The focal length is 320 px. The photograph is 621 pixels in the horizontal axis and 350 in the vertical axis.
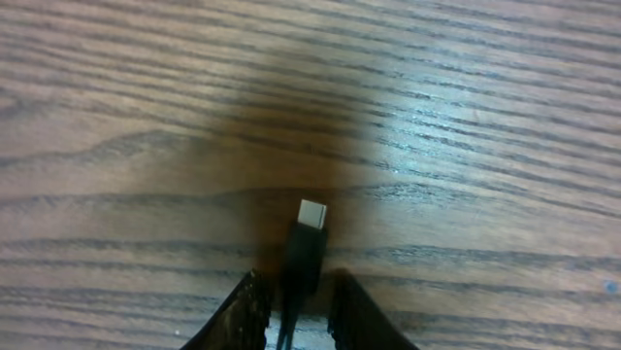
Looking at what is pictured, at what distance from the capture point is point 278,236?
98 millimetres

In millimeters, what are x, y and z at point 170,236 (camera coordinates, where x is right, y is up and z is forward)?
(-44, -20, 101)

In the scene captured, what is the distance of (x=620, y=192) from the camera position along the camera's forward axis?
9.0 cm

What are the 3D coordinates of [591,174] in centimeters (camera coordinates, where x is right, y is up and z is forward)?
(8.2, 0.0, 9.0)

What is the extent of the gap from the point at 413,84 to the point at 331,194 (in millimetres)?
41

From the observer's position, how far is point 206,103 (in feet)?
0.321

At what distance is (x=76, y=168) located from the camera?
10.2 cm

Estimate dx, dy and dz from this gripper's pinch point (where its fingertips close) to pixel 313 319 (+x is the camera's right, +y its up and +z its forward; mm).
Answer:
(2, -11, 4)

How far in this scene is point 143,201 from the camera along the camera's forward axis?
0.101 meters

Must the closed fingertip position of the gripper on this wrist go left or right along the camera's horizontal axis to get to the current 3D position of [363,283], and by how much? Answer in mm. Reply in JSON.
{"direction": "right", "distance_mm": 17}

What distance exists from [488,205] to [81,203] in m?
0.129

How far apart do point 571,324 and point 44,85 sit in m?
0.181

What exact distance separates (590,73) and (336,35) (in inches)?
2.89

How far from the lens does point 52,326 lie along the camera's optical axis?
0.106 meters

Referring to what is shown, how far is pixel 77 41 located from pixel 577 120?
15.5 cm

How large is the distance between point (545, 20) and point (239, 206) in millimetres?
105

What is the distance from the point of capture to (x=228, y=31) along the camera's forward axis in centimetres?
9.6

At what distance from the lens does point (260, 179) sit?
98 mm

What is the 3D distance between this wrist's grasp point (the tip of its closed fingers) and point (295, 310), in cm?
0.9

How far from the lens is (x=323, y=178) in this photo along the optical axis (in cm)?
9.6

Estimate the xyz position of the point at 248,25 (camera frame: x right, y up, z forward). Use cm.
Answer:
(-1.8, 4.5, 9.6)

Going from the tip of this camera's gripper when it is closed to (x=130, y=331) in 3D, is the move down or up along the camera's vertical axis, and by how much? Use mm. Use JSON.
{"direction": "down", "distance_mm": 18}
